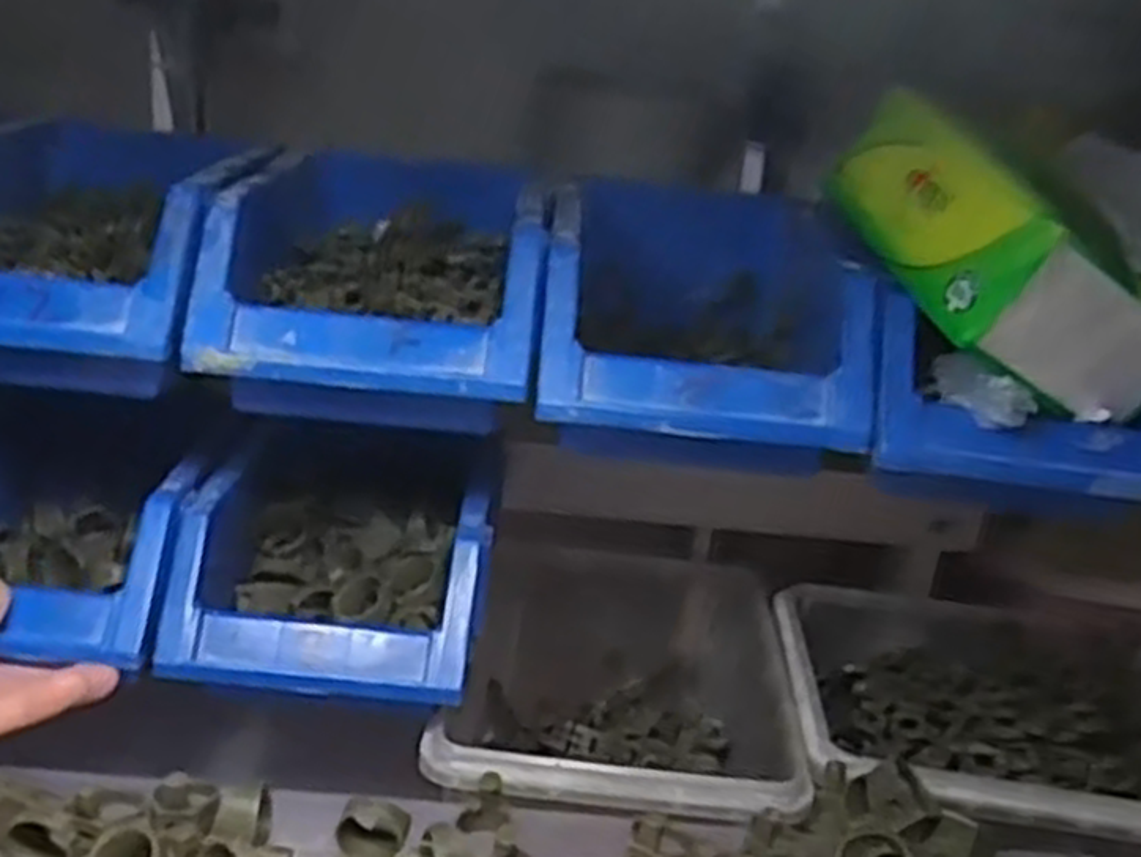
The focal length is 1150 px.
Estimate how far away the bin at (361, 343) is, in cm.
46.1
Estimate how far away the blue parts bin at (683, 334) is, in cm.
49.2
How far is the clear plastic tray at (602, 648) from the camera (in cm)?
55.3
